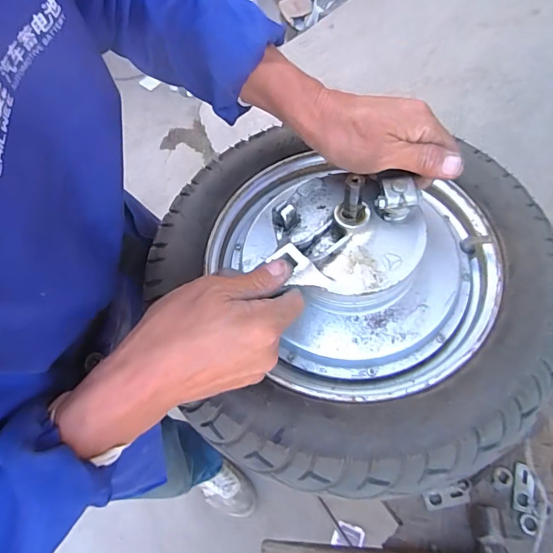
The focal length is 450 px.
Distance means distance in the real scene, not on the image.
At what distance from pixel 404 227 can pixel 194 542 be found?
1.340 m

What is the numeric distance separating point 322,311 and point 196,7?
0.857 ft

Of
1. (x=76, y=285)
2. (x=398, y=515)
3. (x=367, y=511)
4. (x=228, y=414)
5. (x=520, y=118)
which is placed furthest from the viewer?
(x=520, y=118)

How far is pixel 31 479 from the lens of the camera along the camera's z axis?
24.8cm

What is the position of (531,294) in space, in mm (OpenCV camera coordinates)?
(215, 15, 371)

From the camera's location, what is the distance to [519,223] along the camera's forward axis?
412 millimetres

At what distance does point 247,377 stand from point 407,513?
1.447 ft

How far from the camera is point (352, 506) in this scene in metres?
1.218

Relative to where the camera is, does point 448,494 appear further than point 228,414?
Yes

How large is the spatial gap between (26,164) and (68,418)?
5.84 inches

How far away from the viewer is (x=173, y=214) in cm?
45.0

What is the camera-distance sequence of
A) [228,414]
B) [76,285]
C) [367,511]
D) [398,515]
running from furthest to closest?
[367,511]
[398,515]
[228,414]
[76,285]

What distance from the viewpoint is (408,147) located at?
345 millimetres

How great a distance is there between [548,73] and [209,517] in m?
1.801

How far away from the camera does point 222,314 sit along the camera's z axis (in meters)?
0.287

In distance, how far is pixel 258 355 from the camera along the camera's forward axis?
299 millimetres

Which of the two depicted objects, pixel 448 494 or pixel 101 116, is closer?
pixel 101 116

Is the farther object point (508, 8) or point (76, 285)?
point (508, 8)

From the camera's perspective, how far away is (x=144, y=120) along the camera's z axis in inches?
76.05

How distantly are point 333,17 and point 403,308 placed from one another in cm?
192.1

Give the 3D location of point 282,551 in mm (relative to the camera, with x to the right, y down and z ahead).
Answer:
(7, 357, 583)

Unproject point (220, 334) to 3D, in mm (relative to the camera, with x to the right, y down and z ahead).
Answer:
(-35, 36, 282)

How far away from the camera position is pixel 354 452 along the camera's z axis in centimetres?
32.3
